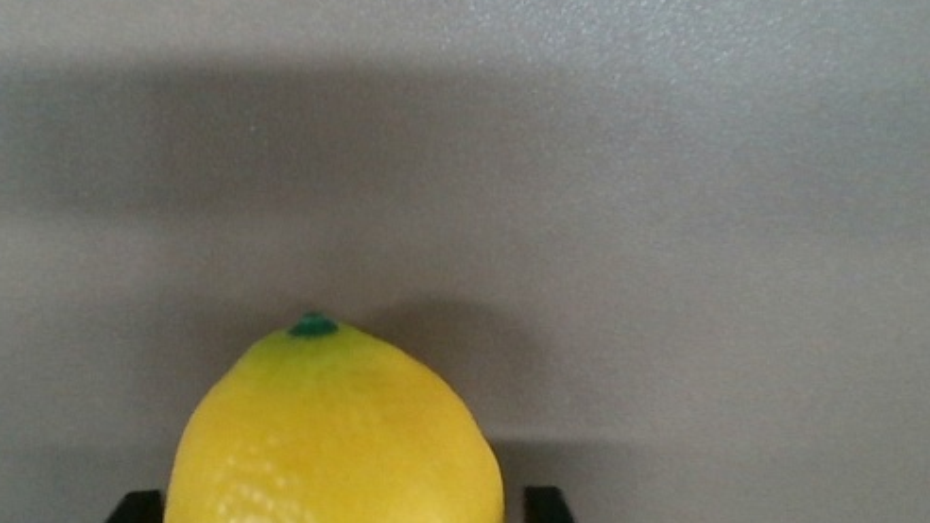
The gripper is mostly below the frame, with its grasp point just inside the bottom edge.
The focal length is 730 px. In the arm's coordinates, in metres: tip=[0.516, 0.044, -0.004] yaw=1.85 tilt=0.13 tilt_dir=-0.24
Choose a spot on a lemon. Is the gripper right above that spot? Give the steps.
Lemon: at (335, 503)
Spot straight below the gripper: (346, 501)
Offset right in the image ≈ 0.005 m
Offset up in the image ≈ 0.031 m
Image right, in the arm's axes = (cos(yaw), sin(yaw)) = (cos(1.85), sin(1.85)) = (-0.276, 0.961)
Image up, in the arm's axes = (-sin(yaw), cos(yaw)) = (-0.961, -0.276)
Move = offset right · image right + offset up · image up = 0.005 · (-0.276, 0.961) + 0.031 · (-0.961, -0.276) = (-0.031, -0.004) m
New position = tip + move = (0.516, 0.044) + (-0.031, -0.004) = (0.485, 0.040) m
Length of the move = √((-0.031)² + (-0.004)²) = 0.031 m
Lined up (within 0.02 m)? 0.031 ≥ 0.02, so no
